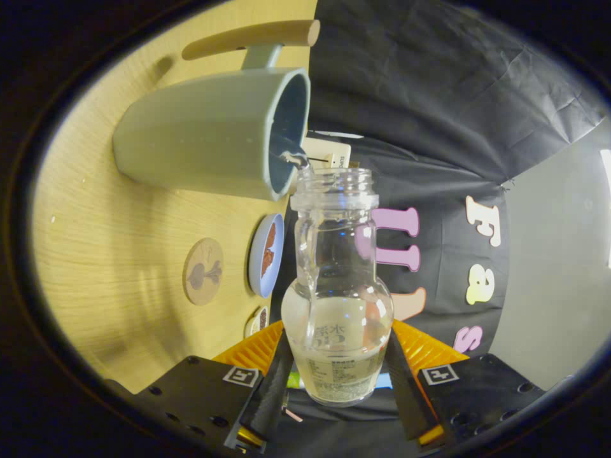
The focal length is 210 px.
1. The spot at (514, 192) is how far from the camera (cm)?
89.0
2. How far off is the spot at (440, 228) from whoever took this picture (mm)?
813
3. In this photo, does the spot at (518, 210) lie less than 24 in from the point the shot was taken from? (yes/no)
no
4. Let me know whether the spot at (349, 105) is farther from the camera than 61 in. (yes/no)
no
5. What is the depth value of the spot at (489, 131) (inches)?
22.6
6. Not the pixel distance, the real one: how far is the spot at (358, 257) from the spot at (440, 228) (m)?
0.933
